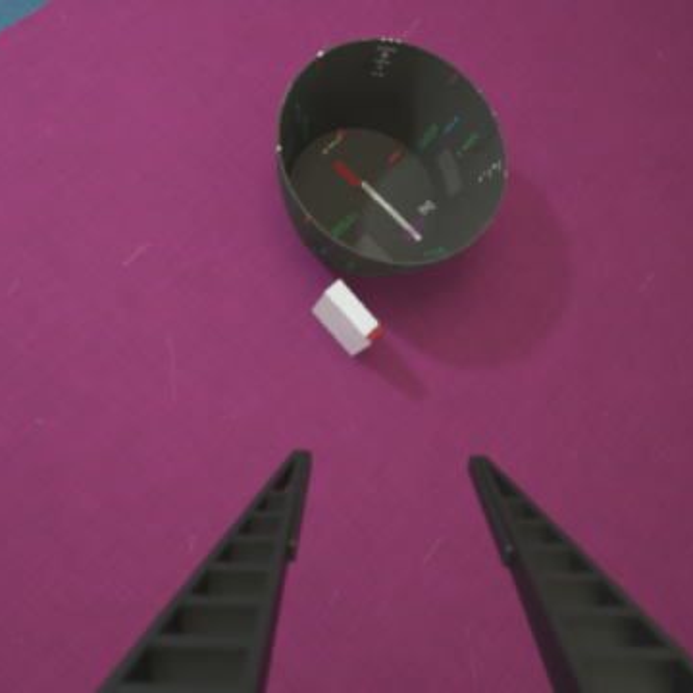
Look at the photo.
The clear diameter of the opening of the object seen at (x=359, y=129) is 14.2 centimeters.
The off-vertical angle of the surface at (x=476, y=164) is 10°.
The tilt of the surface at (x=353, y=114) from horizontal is 75°.
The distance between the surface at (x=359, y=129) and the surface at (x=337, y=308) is 15.5 centimeters.
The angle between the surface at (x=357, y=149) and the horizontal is 0°.
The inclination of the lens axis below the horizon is 74°.
